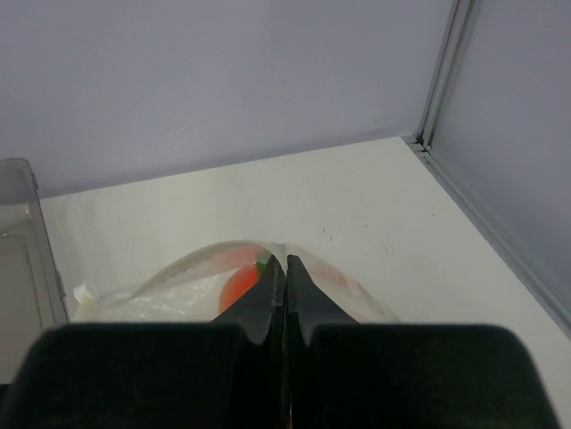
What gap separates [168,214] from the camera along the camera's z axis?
0.572 metres

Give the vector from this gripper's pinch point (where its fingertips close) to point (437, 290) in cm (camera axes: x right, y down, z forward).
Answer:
(19.7, 7.6, 30.9)

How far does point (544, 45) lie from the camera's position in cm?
45.1

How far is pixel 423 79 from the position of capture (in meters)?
0.649

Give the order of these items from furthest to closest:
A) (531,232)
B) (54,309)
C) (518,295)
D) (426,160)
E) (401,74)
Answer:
(426,160)
(401,74)
(531,232)
(518,295)
(54,309)

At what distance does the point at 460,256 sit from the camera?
0.495 m

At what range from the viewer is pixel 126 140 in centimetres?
58.6

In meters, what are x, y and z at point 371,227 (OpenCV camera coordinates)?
(0.127, 0.014, 0.539)

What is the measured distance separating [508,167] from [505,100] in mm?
103

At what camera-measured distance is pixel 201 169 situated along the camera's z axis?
663 mm

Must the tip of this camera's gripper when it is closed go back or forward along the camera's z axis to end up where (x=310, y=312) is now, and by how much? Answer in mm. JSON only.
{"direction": "back", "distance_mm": 63}

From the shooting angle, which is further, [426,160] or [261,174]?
[426,160]

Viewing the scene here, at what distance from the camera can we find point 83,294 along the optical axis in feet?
1.531

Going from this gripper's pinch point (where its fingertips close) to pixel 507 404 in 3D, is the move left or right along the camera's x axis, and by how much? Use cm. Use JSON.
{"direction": "right", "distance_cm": 2.0}

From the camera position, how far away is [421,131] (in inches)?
28.74

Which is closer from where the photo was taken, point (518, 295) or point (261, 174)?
point (518, 295)

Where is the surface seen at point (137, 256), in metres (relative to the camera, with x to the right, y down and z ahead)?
(-0.222, 0.057, 0.511)

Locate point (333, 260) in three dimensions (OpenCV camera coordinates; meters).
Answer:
(0.063, 0.060, 0.497)

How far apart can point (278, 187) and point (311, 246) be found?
0.143m

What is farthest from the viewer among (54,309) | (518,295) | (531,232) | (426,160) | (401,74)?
(426,160)

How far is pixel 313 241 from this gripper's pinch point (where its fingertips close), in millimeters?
375

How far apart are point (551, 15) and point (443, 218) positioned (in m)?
0.291

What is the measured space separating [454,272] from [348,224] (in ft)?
0.536

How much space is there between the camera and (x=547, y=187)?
0.486 m

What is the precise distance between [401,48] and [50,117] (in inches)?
22.70

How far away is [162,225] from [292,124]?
293 millimetres

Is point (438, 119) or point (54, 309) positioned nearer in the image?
point (54, 309)
